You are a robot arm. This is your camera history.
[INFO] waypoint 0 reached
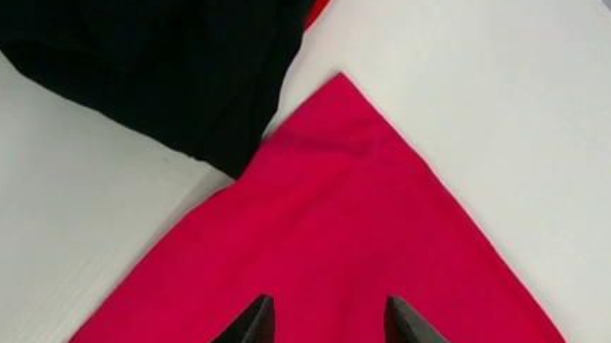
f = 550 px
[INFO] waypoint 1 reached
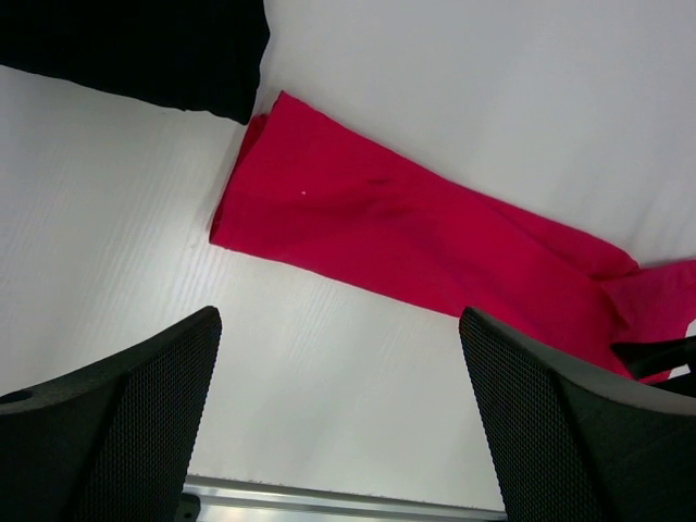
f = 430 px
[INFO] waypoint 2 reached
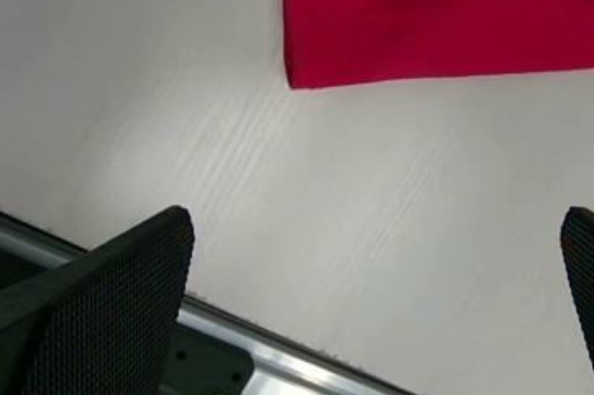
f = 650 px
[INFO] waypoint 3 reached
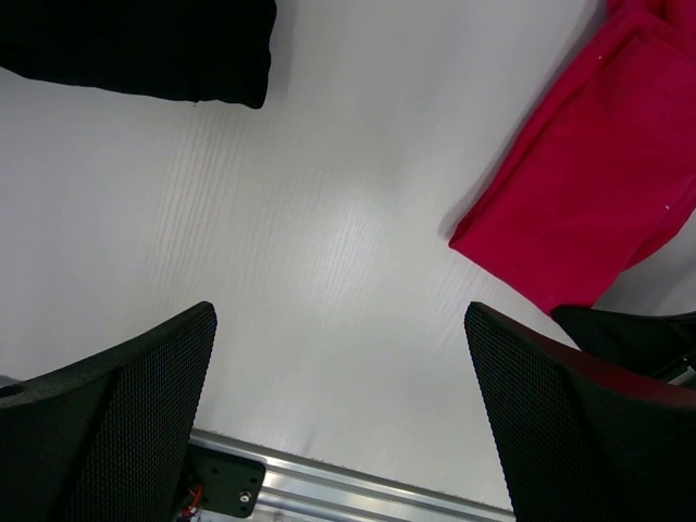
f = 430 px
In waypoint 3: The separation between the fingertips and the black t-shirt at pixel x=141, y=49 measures 21.6 centimeters.
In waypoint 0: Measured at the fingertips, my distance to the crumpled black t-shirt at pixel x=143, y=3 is 24.0 centimeters.
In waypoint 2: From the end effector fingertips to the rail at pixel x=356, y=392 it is 35.8 centimeters.
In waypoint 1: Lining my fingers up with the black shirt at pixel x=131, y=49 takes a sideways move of 12.0 centimeters to the left.
